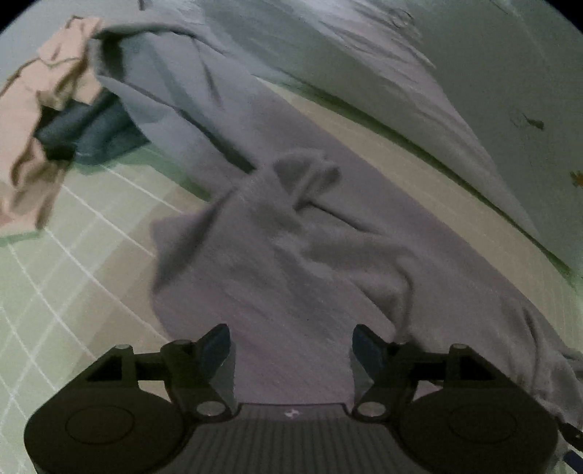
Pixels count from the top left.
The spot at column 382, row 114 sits 12 inches from the camera.
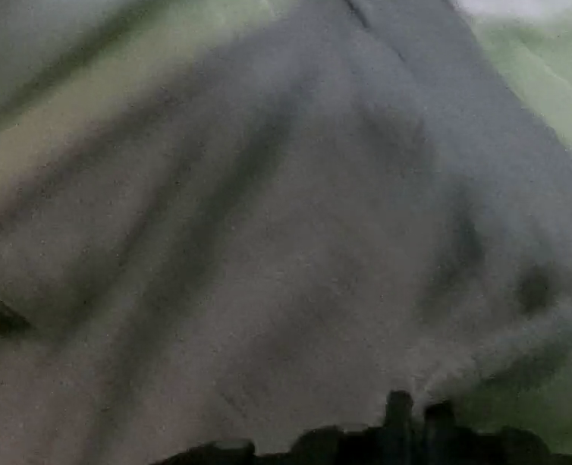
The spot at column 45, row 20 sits 17 inches from the camera.
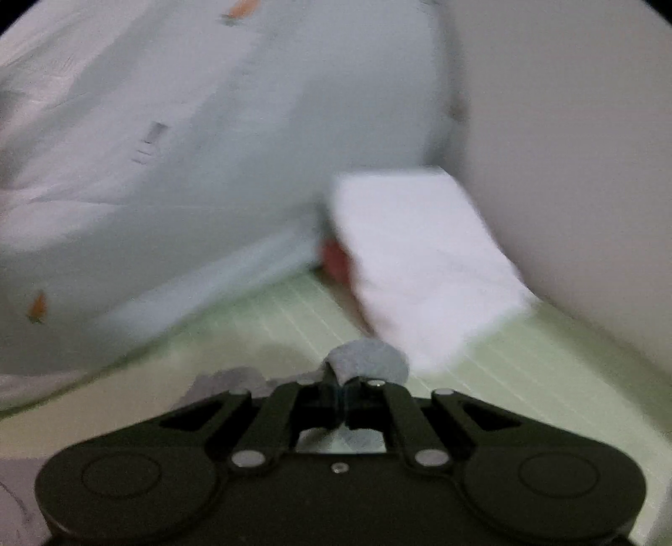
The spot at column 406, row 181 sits 18 inches from the camera.
